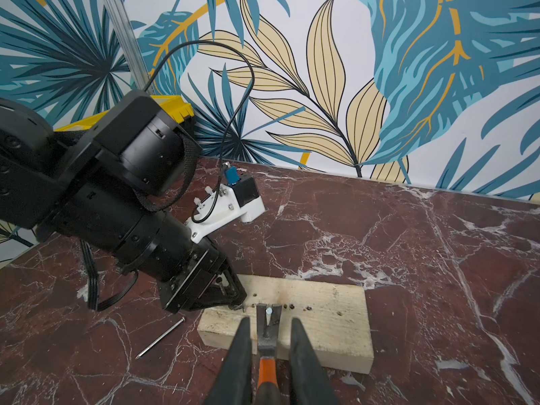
the point at (530, 215) depth: 40.9 centimetres.
sensor-to-point at (279, 172) distance: 61.6 centimetres.
the point at (459, 168) observed depth: 49.0 centimetres.
